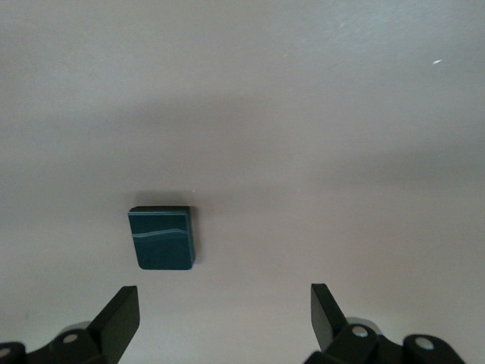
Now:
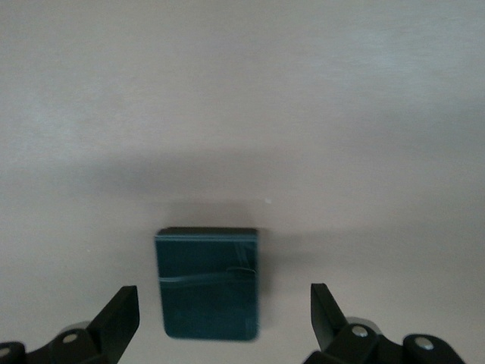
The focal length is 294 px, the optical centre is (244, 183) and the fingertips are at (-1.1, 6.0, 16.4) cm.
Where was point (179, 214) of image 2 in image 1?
[142, 198]
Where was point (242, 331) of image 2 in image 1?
[184, 264]
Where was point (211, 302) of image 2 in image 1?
[164, 248]
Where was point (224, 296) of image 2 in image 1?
[172, 245]
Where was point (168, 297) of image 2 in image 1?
[139, 246]
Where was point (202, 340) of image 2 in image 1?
[161, 269]
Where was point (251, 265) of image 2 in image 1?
[185, 228]
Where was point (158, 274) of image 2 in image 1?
[133, 233]
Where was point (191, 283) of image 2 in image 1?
[152, 238]
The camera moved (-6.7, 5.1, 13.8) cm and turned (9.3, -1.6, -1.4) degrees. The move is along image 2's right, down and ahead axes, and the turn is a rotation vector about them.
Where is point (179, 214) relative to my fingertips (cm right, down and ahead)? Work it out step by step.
Match in image 1: (142, 198)
Lens distortion: small
With the camera's turn undone = (142, 198) rotated by (-9.3, 1.6, 1.4) degrees = (148, 244)
Shift in x = 148 − 179 = -31 px
Pixels from centre = 148 − 244 = -96 px
Depth = (focal length × move right − pixels from centre × move ahead) / shift = (294 × (-6.7) − (-96) × 13.8) / (-31) = (-1969.8 − (-1324.8)) / (-31) = -645 / (-31) = 20.8 cm
Right of the camera = (x − centre x) × depth / focal length = (179 − 244) × 20.8 / 294 = -4.6 cm
Down from the camera = (y − centre y) × depth / focal length = (214 − 183) × 20.8 / 294 = 2.2 cm
From the fingertips = (right, down, depth) − fingertips = (-4.6, 2.2, 20.8) − (-1.1, 6.0, 16.4) = (-3.5, -3.8, 4.4) cm
Would closing now pinch that exact spot? no
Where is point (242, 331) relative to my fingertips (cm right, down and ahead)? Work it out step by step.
Match in image 1: (184, 264)
Lens distortion: small
With the camera's turn undone = (184, 264) rotated by (-9.3, 1.6, 1.4) degrees = (186, 316)
Shift in x = 186 − 242 = -56 px
Pixels from centre = 186 − 244 = -58 px
Depth = (focal length × move right − pixels from centre × move ahead) / shift = (294 × (-6.7) − (-58) × 13.8) / (-56) = (-1969.8 − (-800.4)) / (-56) = -1169.4 / (-56) = 20.9 cm
Right of the camera = (x − centre x) × depth / focal length = (242 − 244) × 20.9 / 294 = -0.1 cm
Down from the camera = (y − centre y) × depth / focal length = (331 − 183) × 20.9 / 294 = 10.5 cm
From the fingertips = (right, down, depth) − fingertips = (-0.1, 10.5, 20.9) − (-1.1, 6.0, 16.4) = (1.0, 4.5, 4.5) cm
Would closing now pinch that exact spot? no
